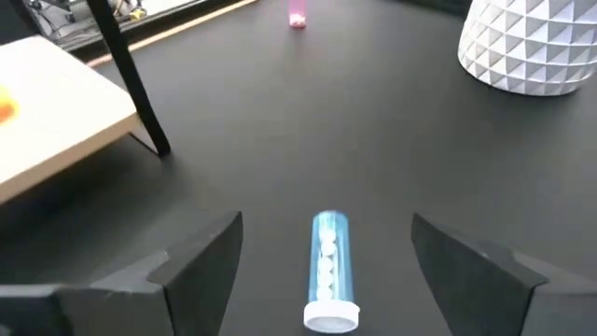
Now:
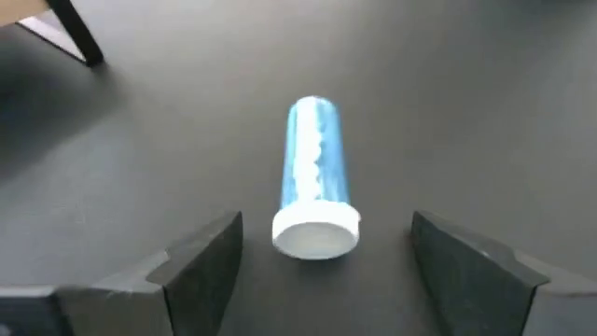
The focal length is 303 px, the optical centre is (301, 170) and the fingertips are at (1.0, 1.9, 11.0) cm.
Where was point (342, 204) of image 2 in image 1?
[349, 302]
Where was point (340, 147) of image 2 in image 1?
[349, 254]
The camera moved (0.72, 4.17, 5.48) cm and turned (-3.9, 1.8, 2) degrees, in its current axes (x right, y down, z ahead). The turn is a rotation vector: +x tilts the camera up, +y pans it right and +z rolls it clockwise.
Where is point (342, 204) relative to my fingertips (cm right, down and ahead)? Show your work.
Match in image 1: (349, 302)
Lens distortion: small
With the camera's turn undone = (349, 302) rotated by (3.9, -1.8, -2) degrees = (342, 276)
Disparity in y = 276 − 204 = 72 px
Pixels from centre = 276 − 170 = 106 px
Depth = (focal length × move down − pixels from centre × move ahead) / disparity = (303 × 4.17 − 106 × 5.48) / 72 = (1263.51 − 580.88) / 72 = 682.63 / 72 = 9.5 cm
Right of the camera = (x − centre x) × depth / focal length = (342 − 301) × 9.5 / 303 = 1.3 cm
Down from the camera = (y − centre y) × depth / focal length = (204 − 170) × 9.5 / 303 = 1.1 cm
From the fingertips = (right, down, depth) − fingertips = (1.3, 1.1, 9.5) − (1.0, 1.9, 11.0) = (0.3, -0.8, -1.5) cm
If I closed now, would that point be between the fingertips? maybe
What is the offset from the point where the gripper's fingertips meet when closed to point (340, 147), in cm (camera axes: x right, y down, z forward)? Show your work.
Match in image 1: (349, 254)
Lens distortion: small
With the camera's turn undone = (349, 254) rotated by (3.9, -1.8, -2) degrees = (341, 230)
Disparity in y = 230 − 147 = 83 px
Pixels from centre = 230 − 170 = 60 px
Depth = (focal length × move down − pixels from centre × move ahead) / disparity = (303 × 4.17 − 60 × 5.48) / 83 = (1263.51 − 328.8) / 83 = 934.71 / 83 = 11.3 cm
Right of the camera = (x − centre x) × depth / focal length = (340 − 301) × 11.3 / 303 = 1.5 cm
Down from the camera = (y − centre y) × depth / focal length = (147 − 170) × 11.3 / 303 = -0.9 cm
From the fingertips = (right, down, depth) − fingertips = (1.5, -0.9, 11.3) − (1.0, 1.9, 11.0) = (0.5, -2.8, 0.3) cm
If I closed now, would that point be between the fingertips? no
